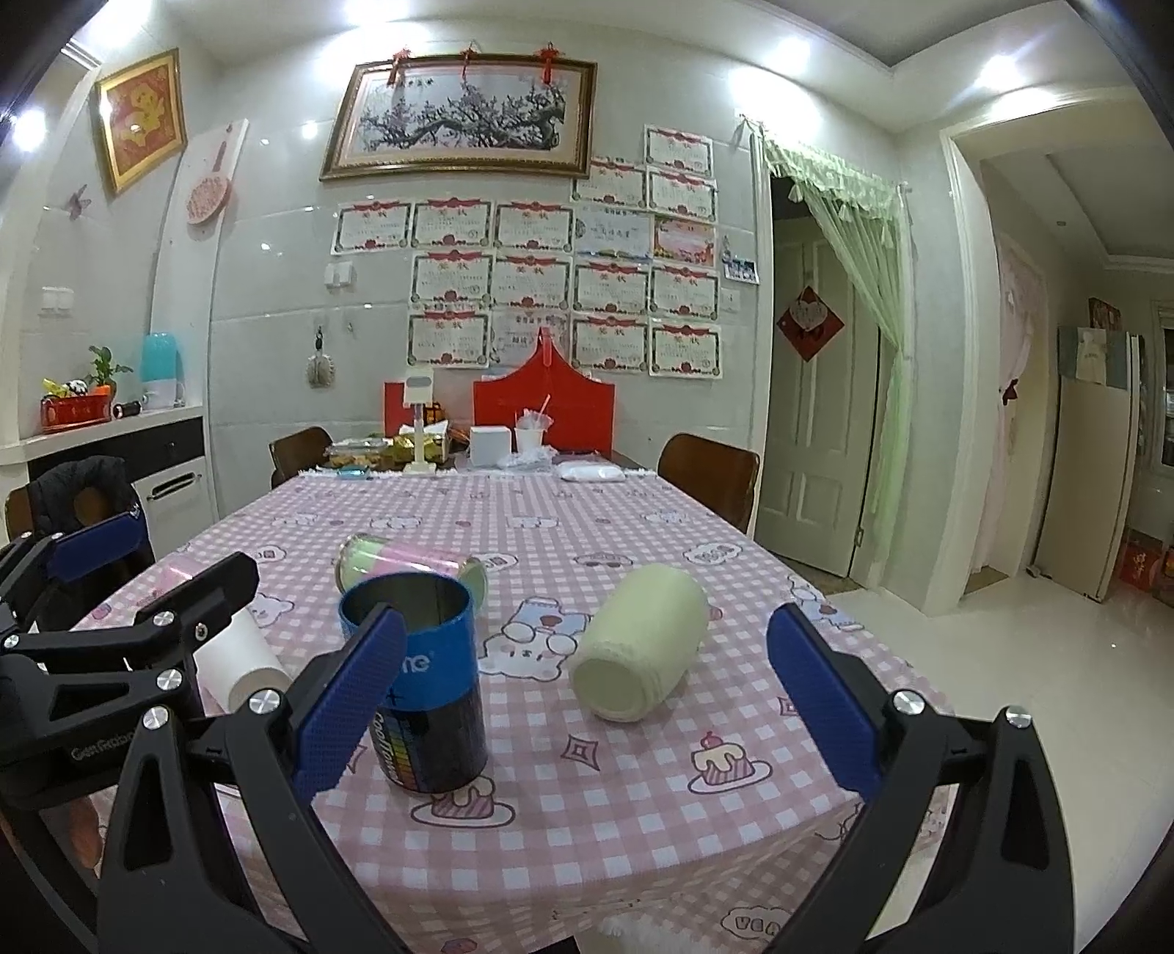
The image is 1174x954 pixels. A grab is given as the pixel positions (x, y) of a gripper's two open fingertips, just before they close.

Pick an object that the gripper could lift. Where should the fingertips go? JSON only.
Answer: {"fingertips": [[585, 622], [704, 652]]}

